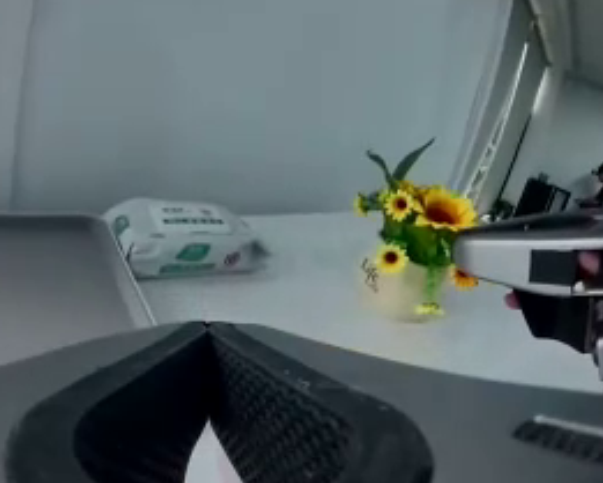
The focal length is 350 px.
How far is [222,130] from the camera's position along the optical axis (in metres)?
0.635

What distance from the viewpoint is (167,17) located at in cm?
43.6

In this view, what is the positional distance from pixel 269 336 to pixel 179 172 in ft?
1.836

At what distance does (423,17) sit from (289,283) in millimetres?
995

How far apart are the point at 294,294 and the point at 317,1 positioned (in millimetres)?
599

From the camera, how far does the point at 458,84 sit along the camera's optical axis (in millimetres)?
1418

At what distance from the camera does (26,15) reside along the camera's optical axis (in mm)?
289

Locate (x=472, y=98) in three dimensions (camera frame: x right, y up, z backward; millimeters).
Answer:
(879, 658, -1639)

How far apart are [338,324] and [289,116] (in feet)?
1.627

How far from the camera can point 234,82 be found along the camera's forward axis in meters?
0.594

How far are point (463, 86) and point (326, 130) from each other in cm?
99.0

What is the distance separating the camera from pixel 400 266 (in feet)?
1.327

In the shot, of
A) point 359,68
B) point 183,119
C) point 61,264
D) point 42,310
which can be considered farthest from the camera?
point 359,68

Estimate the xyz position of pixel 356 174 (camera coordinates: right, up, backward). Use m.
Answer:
(0.175, 0.202, -1.093)

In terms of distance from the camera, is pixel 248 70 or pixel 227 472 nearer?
pixel 227 472

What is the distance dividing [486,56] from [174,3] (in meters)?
1.696

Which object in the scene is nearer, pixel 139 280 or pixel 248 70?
pixel 139 280

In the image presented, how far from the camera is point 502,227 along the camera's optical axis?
233 mm

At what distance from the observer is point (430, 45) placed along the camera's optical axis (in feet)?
3.564

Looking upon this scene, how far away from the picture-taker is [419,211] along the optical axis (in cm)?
41.1

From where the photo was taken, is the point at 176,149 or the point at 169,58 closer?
the point at 169,58

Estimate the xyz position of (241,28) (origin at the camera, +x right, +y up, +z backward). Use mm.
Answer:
(-92, 379, -544)

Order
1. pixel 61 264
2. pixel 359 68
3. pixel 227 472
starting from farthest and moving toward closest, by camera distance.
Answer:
1. pixel 359 68
2. pixel 61 264
3. pixel 227 472
